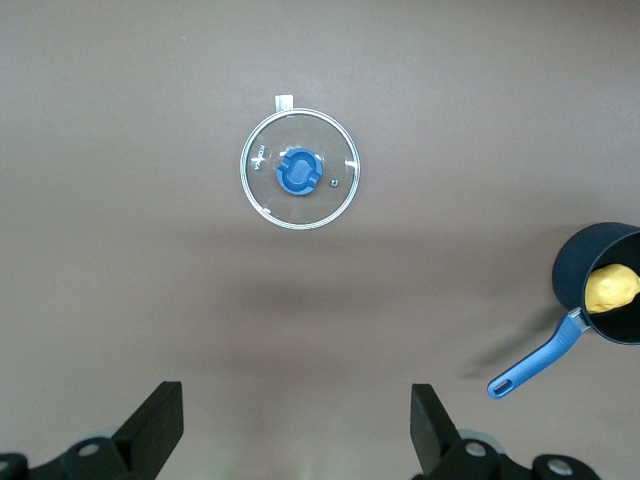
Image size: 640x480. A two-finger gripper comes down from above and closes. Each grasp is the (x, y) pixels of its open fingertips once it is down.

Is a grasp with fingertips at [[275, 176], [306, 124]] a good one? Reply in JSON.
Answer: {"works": false, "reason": "slips"}

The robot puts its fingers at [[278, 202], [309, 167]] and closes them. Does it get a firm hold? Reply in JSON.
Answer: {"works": false, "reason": "finger_hits_object"}

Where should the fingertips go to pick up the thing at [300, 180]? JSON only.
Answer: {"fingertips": [[277, 154], [322, 188]]}

